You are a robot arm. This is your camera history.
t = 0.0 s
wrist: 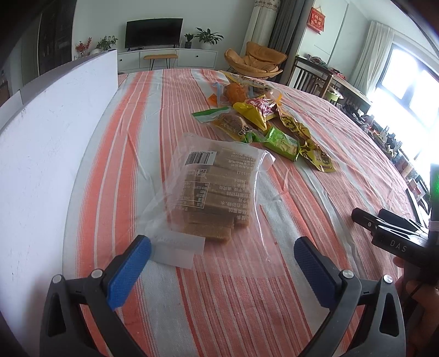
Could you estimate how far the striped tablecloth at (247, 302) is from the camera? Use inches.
4in, roughly.
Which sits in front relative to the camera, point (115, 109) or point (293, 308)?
Point (293, 308) is the nearer one.
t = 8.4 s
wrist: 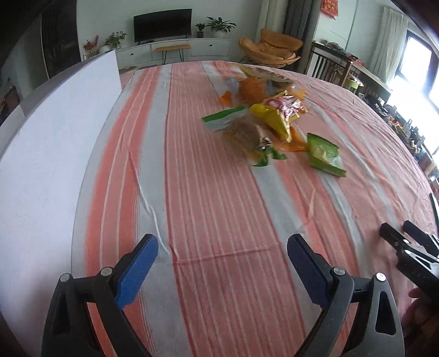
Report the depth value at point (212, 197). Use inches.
Roughly 6in.
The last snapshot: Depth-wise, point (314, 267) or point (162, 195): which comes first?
Point (314, 267) is nearer.
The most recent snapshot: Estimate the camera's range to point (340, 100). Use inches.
I'd estimate 15in.
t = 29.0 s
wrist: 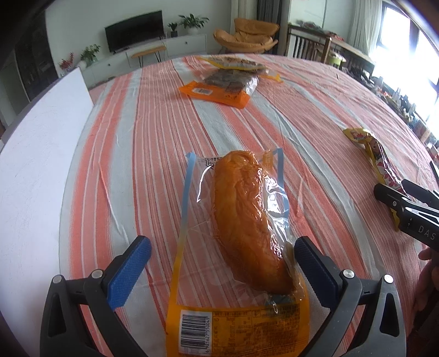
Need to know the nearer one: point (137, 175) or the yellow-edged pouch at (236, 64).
It's point (137, 175).
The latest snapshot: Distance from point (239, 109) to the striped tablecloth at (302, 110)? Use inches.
Straight line: 4in.
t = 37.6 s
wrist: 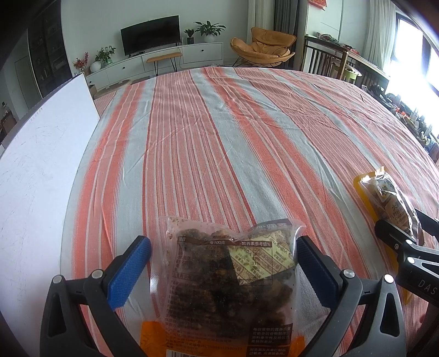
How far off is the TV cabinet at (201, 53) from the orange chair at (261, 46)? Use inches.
About 36in.
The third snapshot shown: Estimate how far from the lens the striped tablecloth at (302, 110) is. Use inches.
Its depth is about 8in.
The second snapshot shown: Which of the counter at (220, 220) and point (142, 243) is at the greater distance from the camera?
It's the counter at (220, 220).
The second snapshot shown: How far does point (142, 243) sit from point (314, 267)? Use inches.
Approximately 4in.
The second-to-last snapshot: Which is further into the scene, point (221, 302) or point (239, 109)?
Point (239, 109) is further.
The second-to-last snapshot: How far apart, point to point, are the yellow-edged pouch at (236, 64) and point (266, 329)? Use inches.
That's roughly 13in.
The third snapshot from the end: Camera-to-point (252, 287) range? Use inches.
I'd say 4in.
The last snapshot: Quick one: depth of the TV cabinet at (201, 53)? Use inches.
The TV cabinet at (201, 53) sits about 74in away.
